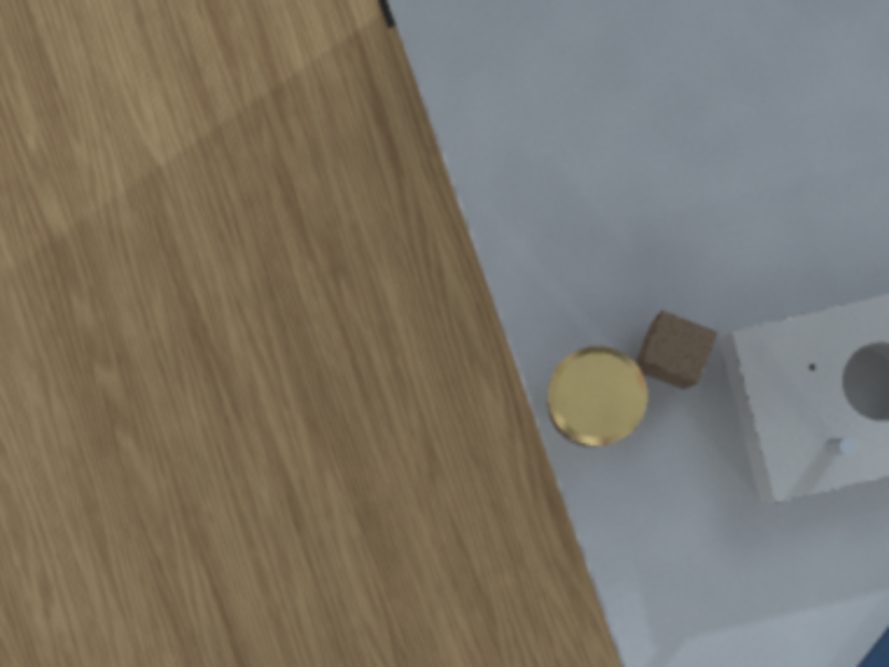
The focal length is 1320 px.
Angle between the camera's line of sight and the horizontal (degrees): 83
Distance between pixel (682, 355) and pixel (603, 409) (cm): 7.9
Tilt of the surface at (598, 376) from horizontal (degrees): 0
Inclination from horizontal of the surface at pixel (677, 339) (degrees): 0
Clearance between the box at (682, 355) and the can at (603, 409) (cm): 0.8
